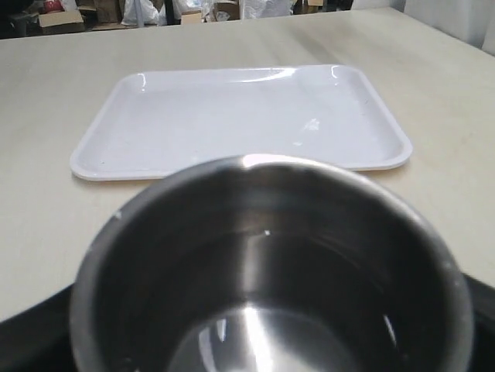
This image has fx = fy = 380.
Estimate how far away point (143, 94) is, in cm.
40.3
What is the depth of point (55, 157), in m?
0.312
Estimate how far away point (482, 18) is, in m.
0.507
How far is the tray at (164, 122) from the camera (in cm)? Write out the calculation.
Physical span ≈ 26.3 cm
Opposite edges: (89, 127), (392, 115)
Apparent span = √((392 − 89)² + (127 − 115)²) = 303 px
Distance = focal length × physical span / apparent span = 380 × 26.3 / 303 = 33.0 cm
